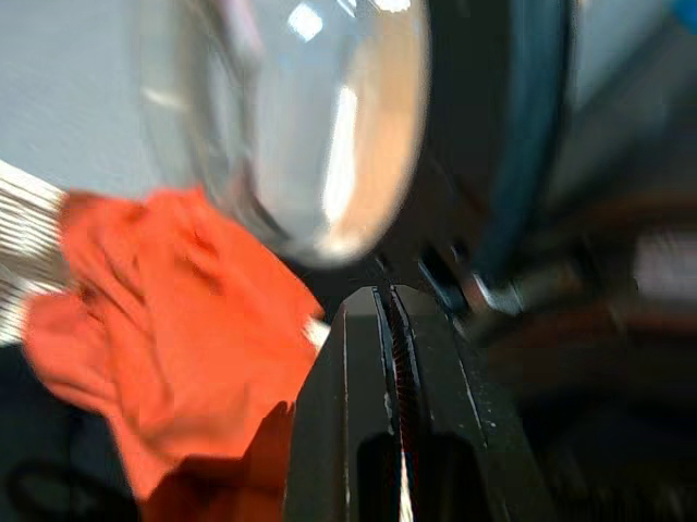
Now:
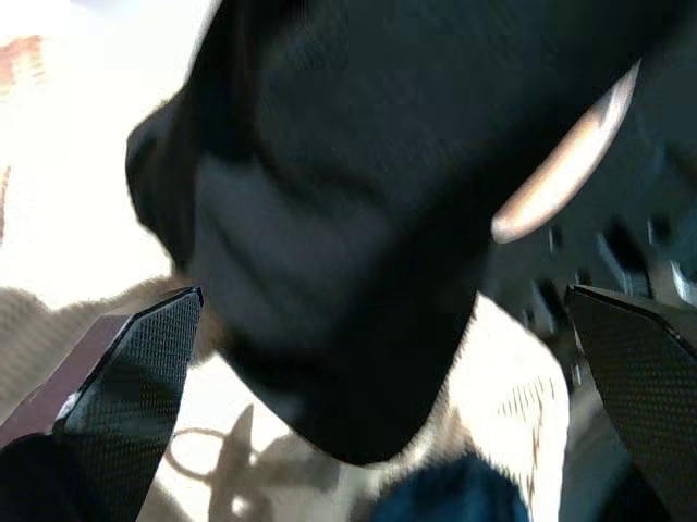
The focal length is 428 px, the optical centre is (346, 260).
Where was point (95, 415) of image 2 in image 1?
on the gripper
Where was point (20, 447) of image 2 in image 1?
on the gripper
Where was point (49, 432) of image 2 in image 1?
on the gripper
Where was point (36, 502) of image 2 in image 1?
on the gripper
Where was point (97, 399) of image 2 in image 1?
on the gripper
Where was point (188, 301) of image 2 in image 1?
on the gripper
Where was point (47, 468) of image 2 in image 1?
on the gripper
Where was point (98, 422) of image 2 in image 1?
on the gripper
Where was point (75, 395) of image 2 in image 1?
on the gripper
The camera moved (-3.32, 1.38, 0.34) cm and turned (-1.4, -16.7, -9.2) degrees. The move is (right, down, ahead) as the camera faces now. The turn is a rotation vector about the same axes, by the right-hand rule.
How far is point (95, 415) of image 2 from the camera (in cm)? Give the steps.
In image 1: it moves with the camera, so can't triangulate
Depth ≈ 6.6 cm
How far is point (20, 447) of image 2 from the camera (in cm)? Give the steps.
In image 1: it moves with the camera, so can't triangulate
Depth ≈ 5.5 cm
